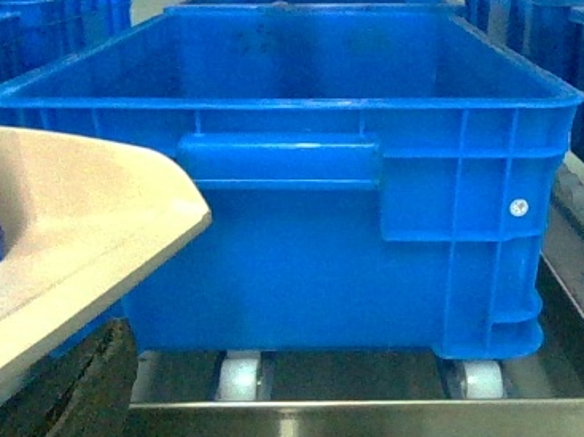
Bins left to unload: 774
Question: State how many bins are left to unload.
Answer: 774 bins

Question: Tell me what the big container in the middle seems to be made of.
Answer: It seems to be made of moulded plastic.

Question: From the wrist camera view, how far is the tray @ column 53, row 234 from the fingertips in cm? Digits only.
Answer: 25.1

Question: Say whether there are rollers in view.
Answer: Yes, there are pale rollers near the bottom of the photo.

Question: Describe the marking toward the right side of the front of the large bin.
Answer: A small, round, whitish mark

